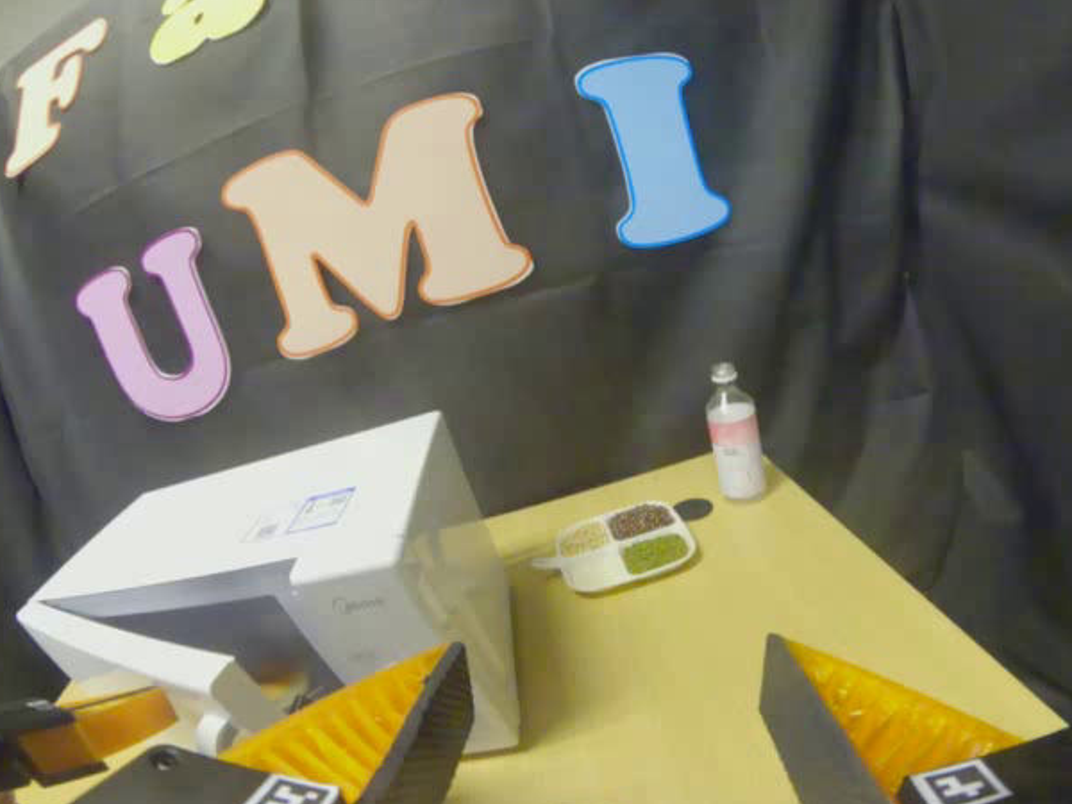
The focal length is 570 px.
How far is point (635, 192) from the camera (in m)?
0.701
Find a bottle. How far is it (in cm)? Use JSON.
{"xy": [735, 433], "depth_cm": 66.1}
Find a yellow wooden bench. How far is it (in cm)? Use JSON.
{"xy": [694, 686], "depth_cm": 43.0}
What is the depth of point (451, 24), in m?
0.576
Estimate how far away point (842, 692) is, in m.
0.106
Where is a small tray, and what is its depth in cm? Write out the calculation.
Location: (626, 544)
Endpoints: (557, 569), (688, 528)
Apparent span = √((688 - 557)² + (569 - 528)²) = 137 px
True span ≈ 16.2 cm
Depth = focal length × true span / apparent span = 570 × 16.2 / 137 = 67.4 cm
